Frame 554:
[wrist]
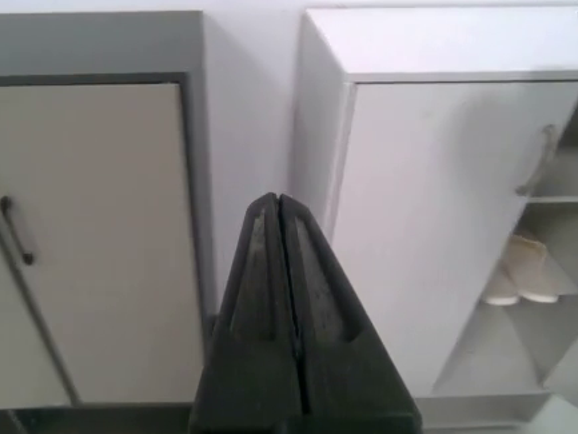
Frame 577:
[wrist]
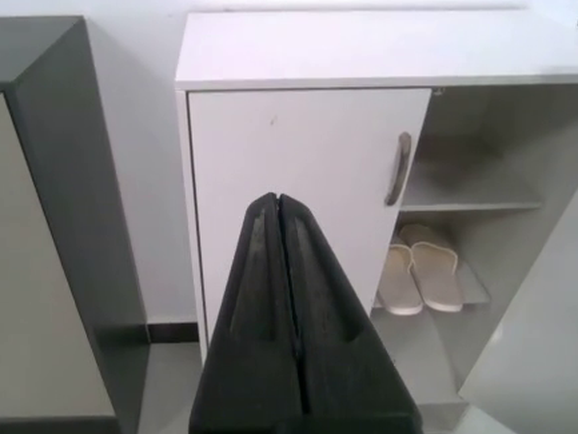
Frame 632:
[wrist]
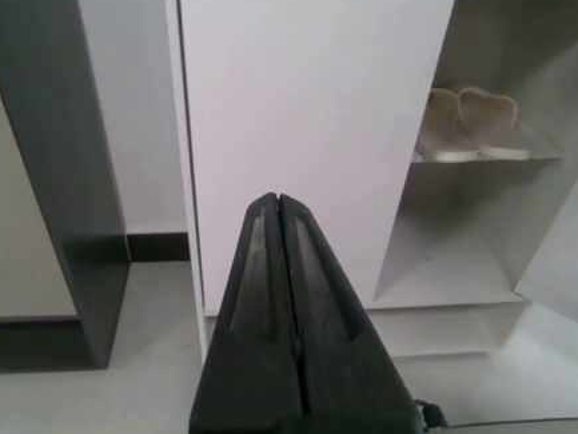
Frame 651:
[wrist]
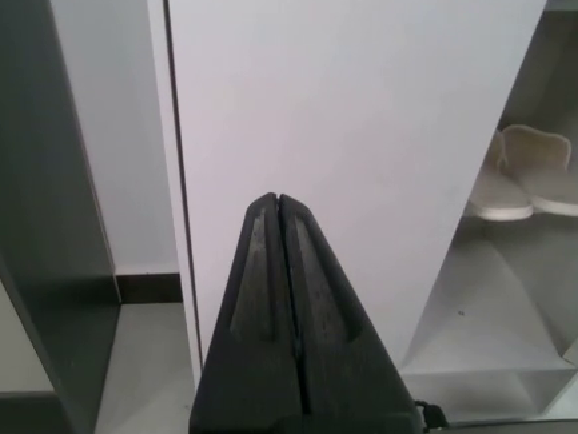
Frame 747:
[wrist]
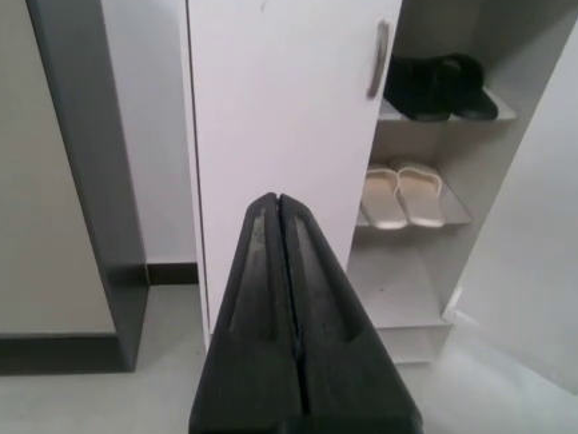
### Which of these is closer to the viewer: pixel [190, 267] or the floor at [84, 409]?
the floor at [84, 409]

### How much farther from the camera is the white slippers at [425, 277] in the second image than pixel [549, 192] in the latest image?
11.7 cm

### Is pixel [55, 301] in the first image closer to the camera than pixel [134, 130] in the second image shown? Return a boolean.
true

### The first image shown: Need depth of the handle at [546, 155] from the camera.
52.1 cm

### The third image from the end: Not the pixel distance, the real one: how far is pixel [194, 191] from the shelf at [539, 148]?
43.8 cm

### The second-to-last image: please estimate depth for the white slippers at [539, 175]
52.0 cm

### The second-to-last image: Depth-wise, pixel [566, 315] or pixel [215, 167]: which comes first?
pixel [215, 167]

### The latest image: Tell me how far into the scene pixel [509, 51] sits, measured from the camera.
69.8 cm

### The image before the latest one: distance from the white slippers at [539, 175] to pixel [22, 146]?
54.4 cm

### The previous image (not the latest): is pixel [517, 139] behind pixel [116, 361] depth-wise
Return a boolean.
false

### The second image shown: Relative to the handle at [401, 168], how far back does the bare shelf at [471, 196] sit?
15.9 cm

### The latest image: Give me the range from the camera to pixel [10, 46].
46.7 cm

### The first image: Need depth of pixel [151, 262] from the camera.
54.7 cm

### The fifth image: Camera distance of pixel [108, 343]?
82.2 cm

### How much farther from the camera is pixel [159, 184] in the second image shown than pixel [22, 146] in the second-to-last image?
37.9 cm

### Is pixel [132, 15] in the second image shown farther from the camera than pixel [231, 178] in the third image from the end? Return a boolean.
true

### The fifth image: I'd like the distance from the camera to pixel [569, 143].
62.1 cm

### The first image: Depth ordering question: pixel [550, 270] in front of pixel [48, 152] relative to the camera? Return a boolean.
false

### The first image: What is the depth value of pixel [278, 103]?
73.4 cm

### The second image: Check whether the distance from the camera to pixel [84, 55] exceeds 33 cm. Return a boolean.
true

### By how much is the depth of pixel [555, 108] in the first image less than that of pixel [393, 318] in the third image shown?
25.0 cm

